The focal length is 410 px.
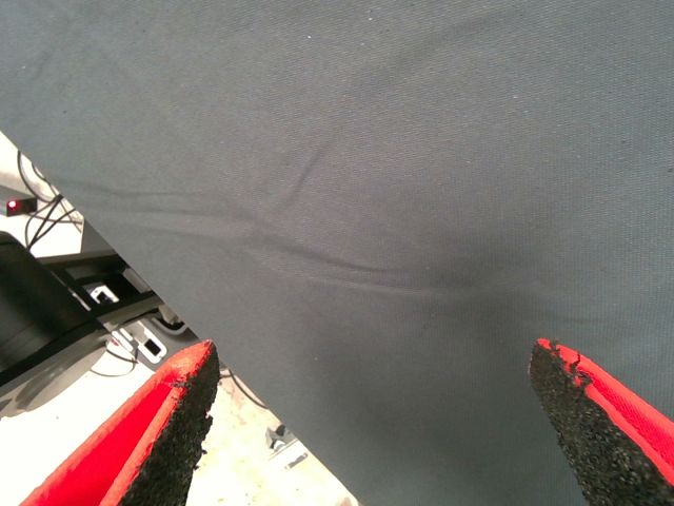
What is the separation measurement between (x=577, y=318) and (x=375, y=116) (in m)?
0.111

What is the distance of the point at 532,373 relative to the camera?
95mm

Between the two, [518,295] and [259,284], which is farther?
[259,284]

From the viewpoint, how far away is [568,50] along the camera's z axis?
13.5cm

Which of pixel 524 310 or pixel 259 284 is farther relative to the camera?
pixel 259 284

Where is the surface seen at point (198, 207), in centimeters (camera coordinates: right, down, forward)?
(-6.4, -2.4, 18.1)

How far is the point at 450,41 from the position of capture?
0.467 ft

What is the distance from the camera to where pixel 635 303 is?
151 millimetres

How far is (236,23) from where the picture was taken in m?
0.157

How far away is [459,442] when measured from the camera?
18.1cm

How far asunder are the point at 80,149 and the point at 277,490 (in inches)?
65.33

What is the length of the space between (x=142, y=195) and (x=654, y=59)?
0.204 metres

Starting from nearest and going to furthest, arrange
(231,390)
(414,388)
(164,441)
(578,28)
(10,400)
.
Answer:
(164,441) → (578,28) → (414,388) → (10,400) → (231,390)

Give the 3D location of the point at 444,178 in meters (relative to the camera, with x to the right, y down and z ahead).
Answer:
(0.039, -0.031, 0.155)

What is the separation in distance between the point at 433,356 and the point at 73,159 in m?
0.188

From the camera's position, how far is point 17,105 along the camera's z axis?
0.188 metres

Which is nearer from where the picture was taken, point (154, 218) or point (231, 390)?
point (154, 218)

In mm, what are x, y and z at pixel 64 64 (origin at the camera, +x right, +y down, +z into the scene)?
(-122, -87, 177)

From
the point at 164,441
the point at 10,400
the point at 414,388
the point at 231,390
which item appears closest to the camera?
the point at 164,441

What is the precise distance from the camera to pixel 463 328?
168mm

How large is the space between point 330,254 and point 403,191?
40 millimetres

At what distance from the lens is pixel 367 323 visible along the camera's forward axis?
17.7cm

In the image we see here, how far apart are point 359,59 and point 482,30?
4.4cm
